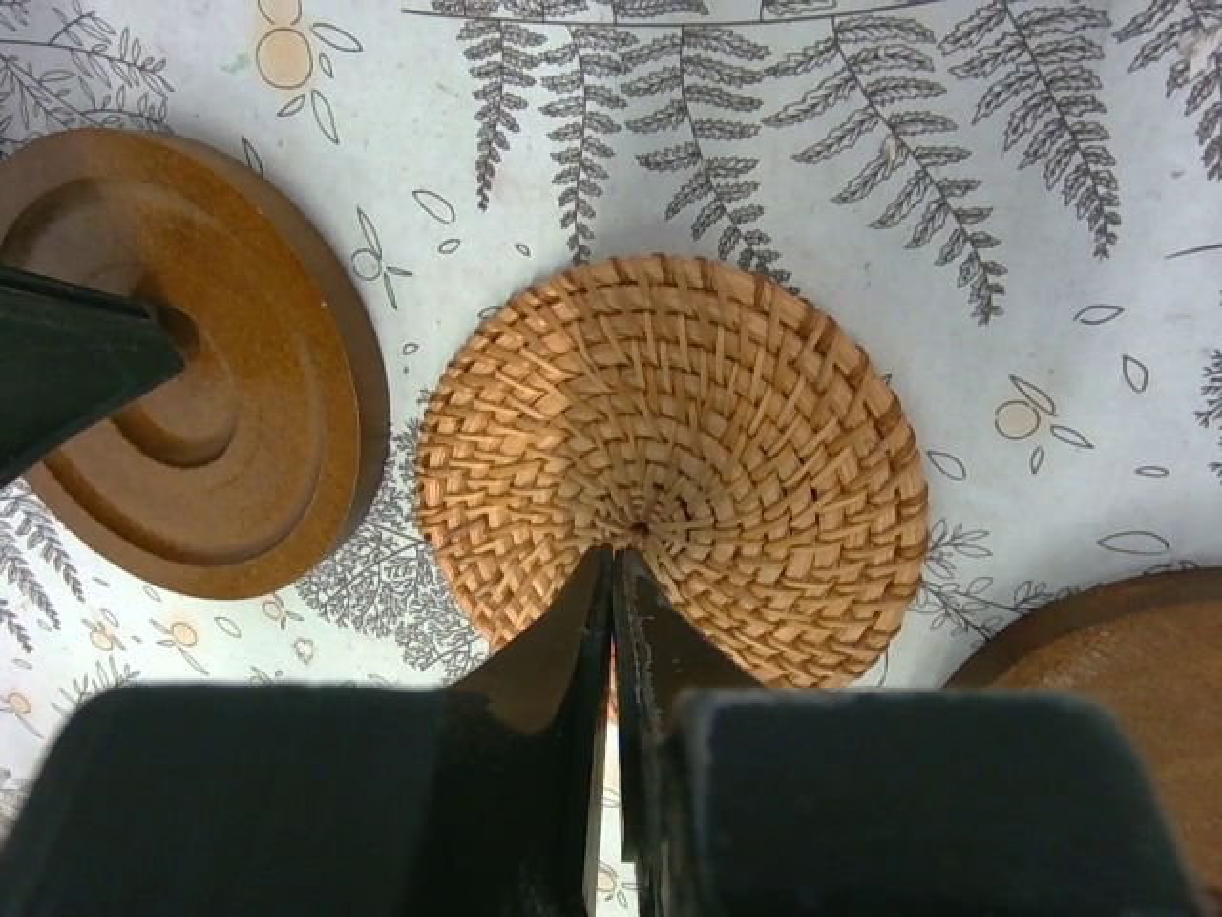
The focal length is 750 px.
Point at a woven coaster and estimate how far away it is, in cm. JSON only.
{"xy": [663, 405], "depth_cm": 14.5}
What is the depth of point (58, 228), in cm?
16.3
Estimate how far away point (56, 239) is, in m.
0.164
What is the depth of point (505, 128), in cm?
13.9
